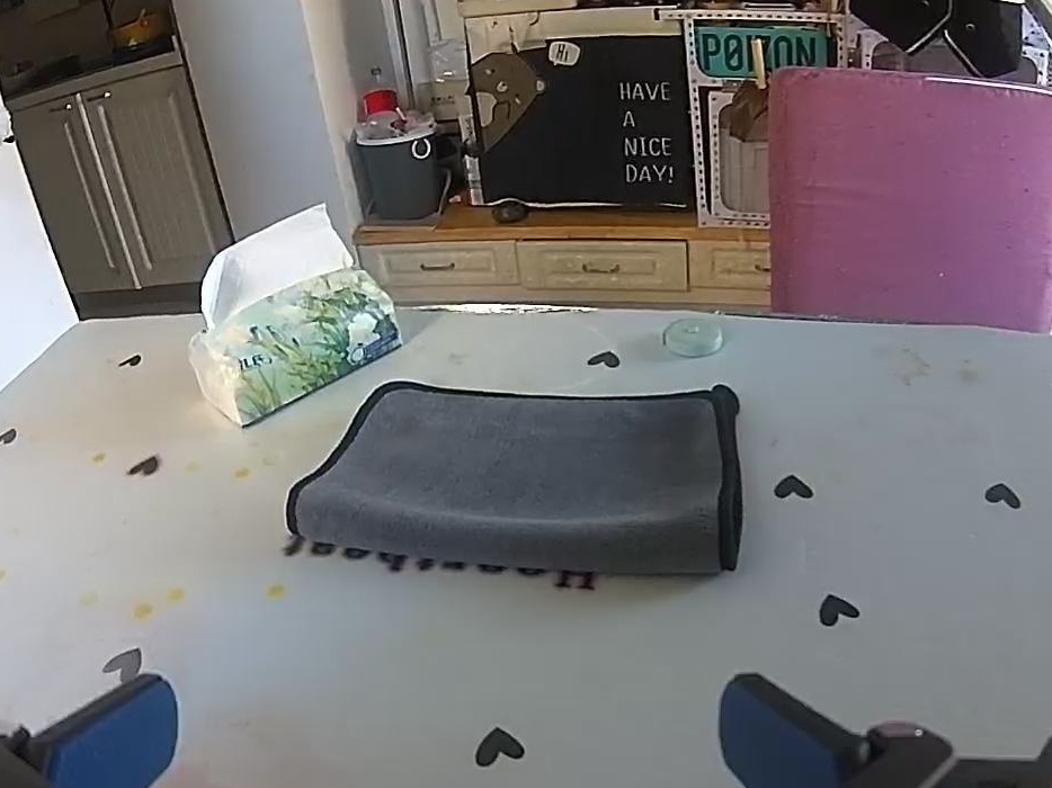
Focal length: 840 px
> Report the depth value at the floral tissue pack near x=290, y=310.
It's about 70.5 cm away.
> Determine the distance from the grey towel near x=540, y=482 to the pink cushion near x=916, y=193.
I get 156.8 cm.
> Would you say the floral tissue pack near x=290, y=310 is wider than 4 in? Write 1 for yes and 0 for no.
1
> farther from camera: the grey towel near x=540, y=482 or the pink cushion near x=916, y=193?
I'd go with the pink cushion.
